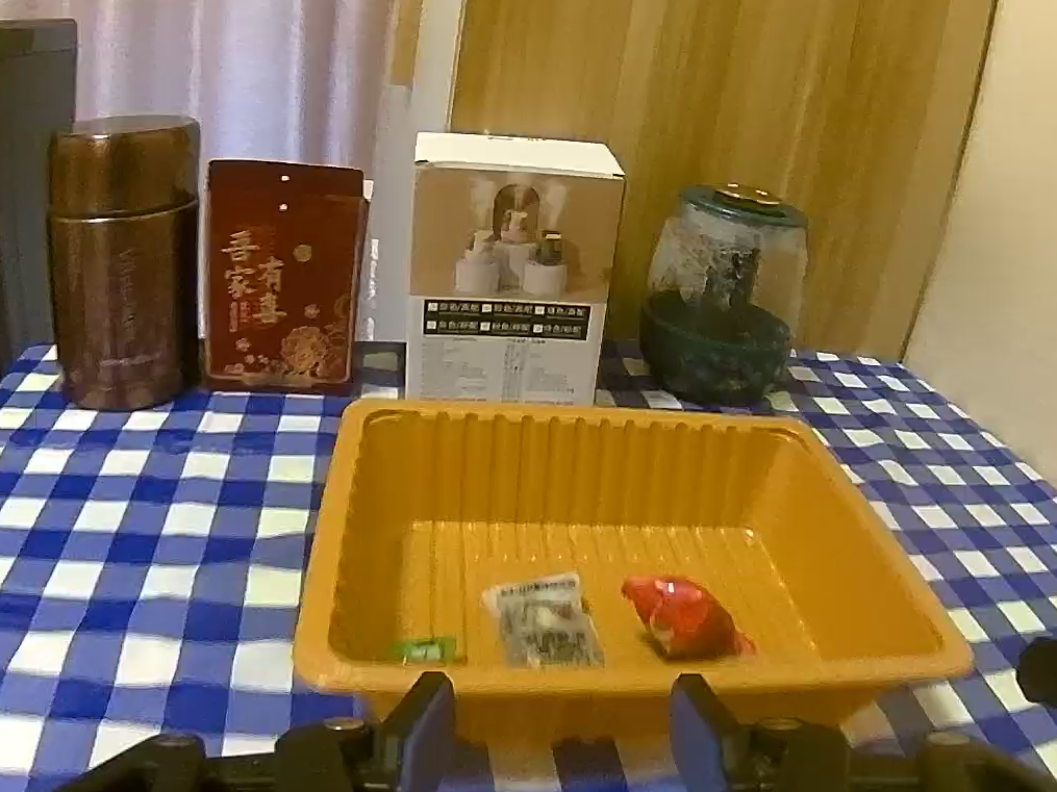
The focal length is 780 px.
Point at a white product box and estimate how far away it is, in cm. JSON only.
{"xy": [511, 264], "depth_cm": 48.7}
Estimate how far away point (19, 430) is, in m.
0.44
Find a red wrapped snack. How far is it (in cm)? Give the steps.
Pixel: (683, 618)
Endpoints: (649, 636), (714, 596)
Size in the image = sqrt((714 - 649)**2 + (636 - 596)**2) = 76 px
Physical size ~ 3.5 cm
Distance = focal length * physical size / size in the image = 780 * 3.5 / 76 = 35.9 cm
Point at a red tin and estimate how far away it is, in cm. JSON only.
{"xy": [282, 275], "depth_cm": 48.9}
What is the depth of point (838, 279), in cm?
72.3
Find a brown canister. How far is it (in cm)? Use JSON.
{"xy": [121, 259], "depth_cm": 43.3}
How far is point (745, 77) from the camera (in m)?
0.58
